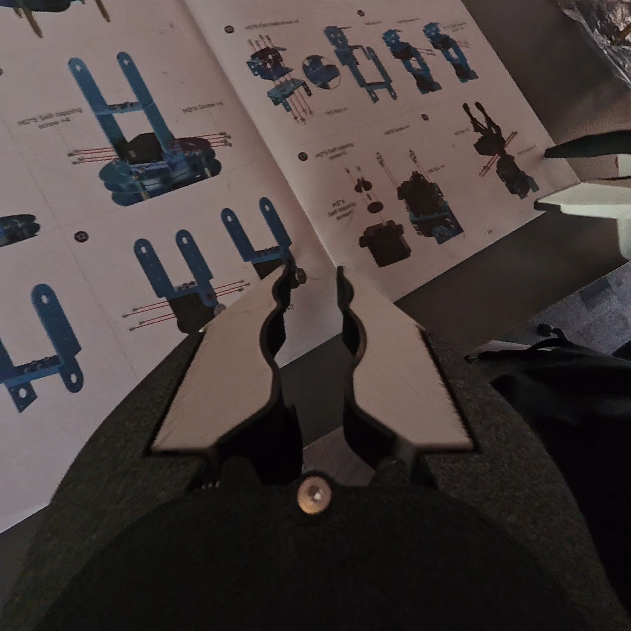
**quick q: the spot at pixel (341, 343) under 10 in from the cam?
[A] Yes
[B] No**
[A] Yes

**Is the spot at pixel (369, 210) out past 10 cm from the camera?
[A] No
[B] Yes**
[B] Yes

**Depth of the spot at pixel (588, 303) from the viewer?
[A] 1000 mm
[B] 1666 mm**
[B] 1666 mm

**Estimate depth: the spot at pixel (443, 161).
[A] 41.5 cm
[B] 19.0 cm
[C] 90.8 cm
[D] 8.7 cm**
[B] 19.0 cm

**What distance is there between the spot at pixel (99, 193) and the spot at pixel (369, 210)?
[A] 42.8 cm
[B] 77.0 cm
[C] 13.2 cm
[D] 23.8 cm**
[C] 13.2 cm

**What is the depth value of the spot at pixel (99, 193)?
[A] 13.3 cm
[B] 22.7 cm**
[A] 13.3 cm

